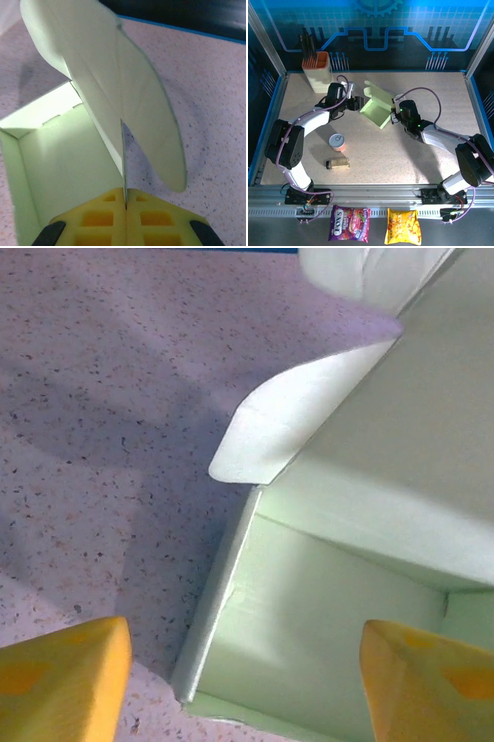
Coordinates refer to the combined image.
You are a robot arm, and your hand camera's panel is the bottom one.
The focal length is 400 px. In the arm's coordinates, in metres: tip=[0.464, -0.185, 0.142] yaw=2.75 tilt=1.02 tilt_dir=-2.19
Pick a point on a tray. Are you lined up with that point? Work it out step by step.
Tray: at (320, 629)
Spot straight below the gripper: (155, 680)
Gap right in the image: about 0.089 m
Gap up in the image: about 0.029 m
Image right, in the arm's axes = (cos(yaw), sin(yaw)) = (cos(2.75), sin(2.75)) = (-0.924, 0.382)
Image up, in the arm's axes = (-sin(yaw), cos(yaw)) = (-0.382, -0.924)
Move = gap right * image right + gap up * image up = 0.089 * (-0.924, 0.382) + 0.029 * (-0.382, -0.924) = (-0.093, 0.007) m
New position = tip + move = (0.464, -0.185) + (-0.093, 0.007) = (0.371, -0.178) m
Length of the move = sqrt((-0.093)^2 + 0.007^2) = 0.093 m
Lined up (within 0.02 m)? 0.093 >= 0.02, so no
